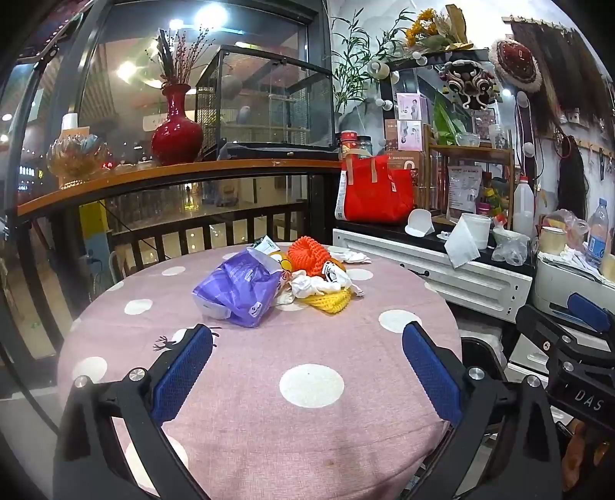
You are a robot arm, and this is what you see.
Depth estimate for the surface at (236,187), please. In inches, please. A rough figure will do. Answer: 52 inches
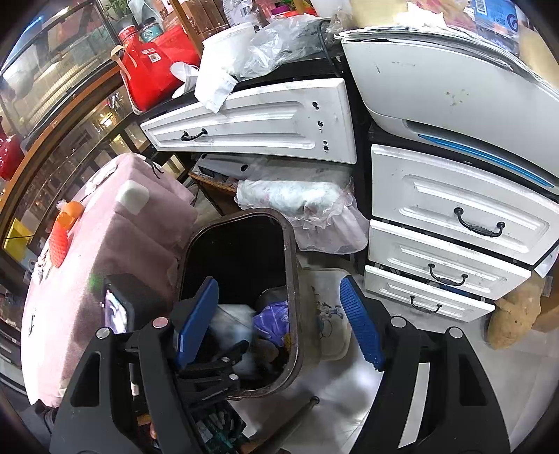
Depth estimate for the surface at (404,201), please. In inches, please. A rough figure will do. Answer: 13 inches
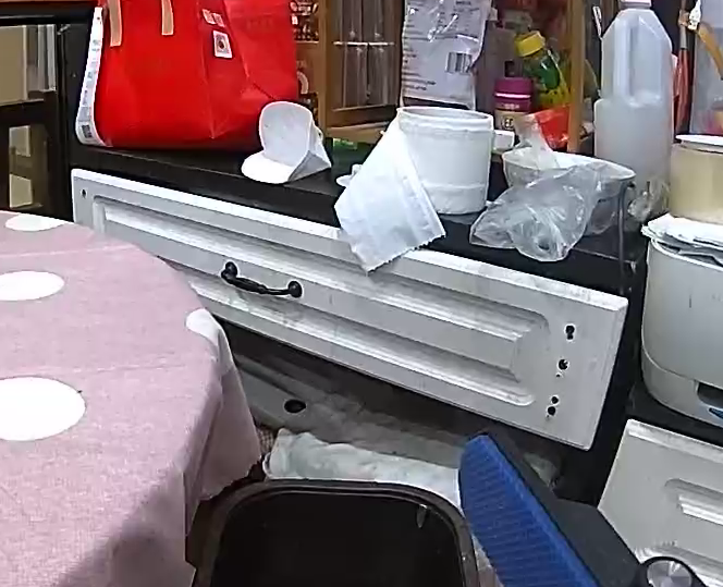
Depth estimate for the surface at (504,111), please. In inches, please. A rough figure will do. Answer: 33 inches
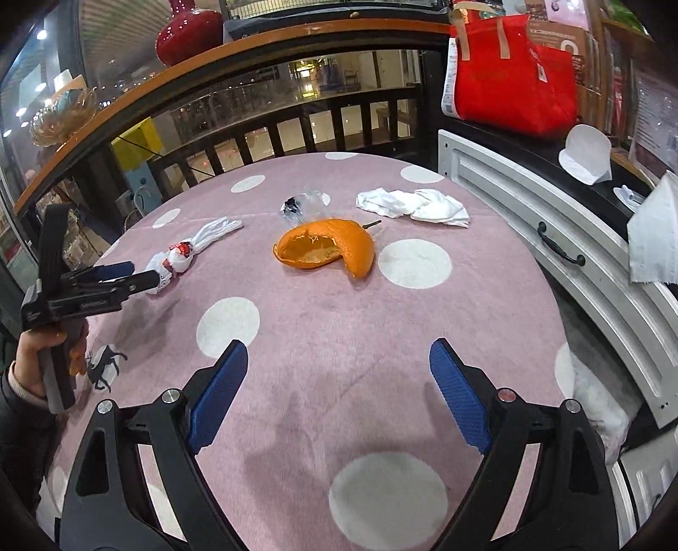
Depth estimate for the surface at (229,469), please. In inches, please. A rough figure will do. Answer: 5 inches
